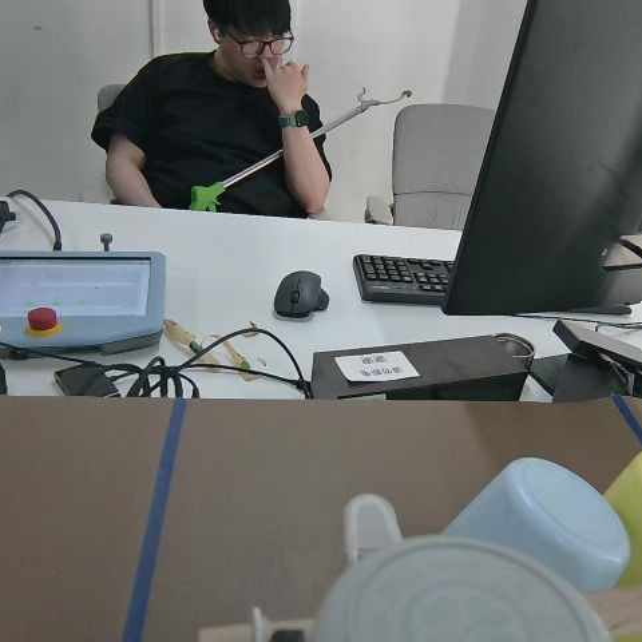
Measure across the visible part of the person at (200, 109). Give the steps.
True size ≈ 51.4 cm
Edge pixels: (109, 109), (318, 109)
Size in the image = 318 - 109 = 209 px
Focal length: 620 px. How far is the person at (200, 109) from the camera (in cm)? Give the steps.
Depth = focal length * true size / size in the image = 620 * 51.4 / 209 = 152.5 cm
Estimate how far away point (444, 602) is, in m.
0.17
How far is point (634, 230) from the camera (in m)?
0.66
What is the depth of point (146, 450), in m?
0.45
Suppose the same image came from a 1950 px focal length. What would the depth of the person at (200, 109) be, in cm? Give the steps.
Depth = focal length * true size / size in the image = 1950 * 51.4 / 209 = 479.6 cm
